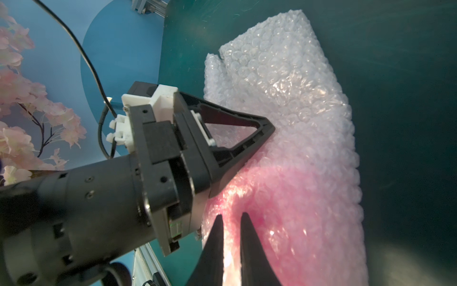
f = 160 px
Query: Q: in the end effector's frame, how should the end effector translate to align with the squishy bubble wrap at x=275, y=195? Roughly is fine. Reply in plain English.
Result: 31 mm right and 8 mm up should do it.
Query: Checking: how far is the squishy bubble wrap from my camera right now? Roughly is fine. Reply in plain English.
Result: About 107 mm from the camera.
